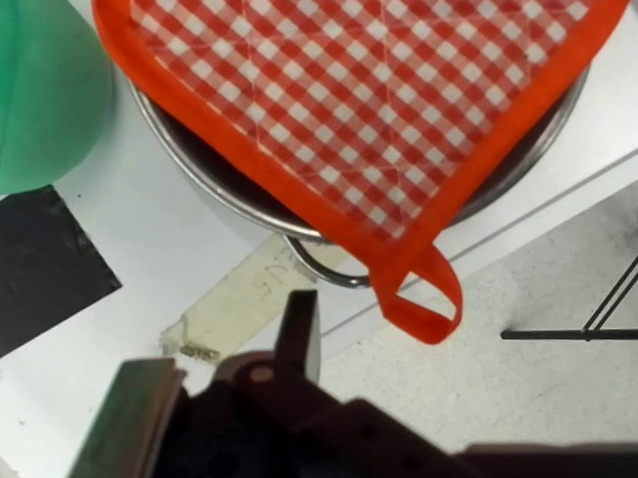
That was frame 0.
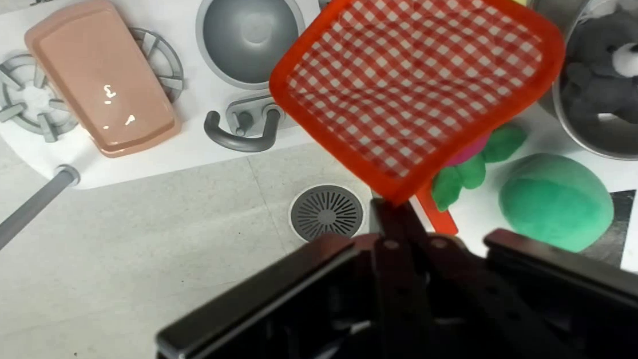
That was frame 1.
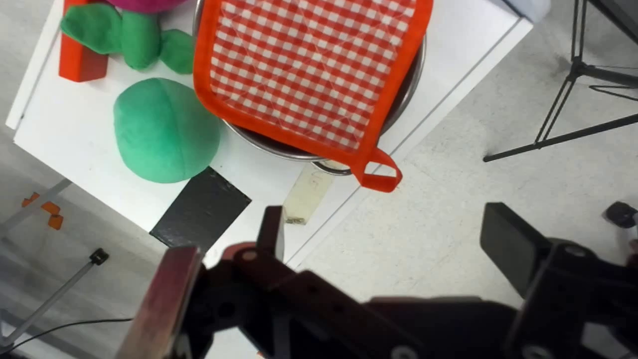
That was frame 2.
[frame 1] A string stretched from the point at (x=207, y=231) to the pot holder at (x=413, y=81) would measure 128.0 cm.
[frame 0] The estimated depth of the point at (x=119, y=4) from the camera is 15.8 cm.
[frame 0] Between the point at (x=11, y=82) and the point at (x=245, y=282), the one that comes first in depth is the point at (x=11, y=82).
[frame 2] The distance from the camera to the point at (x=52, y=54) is 26.3 cm.
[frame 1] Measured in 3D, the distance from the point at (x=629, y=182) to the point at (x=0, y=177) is 153.6 cm.
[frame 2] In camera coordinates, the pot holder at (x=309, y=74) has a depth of 19.7 cm.
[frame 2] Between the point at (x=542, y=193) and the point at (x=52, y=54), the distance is 134.2 cm.
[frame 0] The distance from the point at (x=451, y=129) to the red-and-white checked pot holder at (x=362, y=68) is 2.8 cm.
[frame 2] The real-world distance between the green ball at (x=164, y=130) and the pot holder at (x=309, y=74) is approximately 9.3 cm.
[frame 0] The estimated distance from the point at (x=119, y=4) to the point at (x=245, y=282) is 11.1 cm.
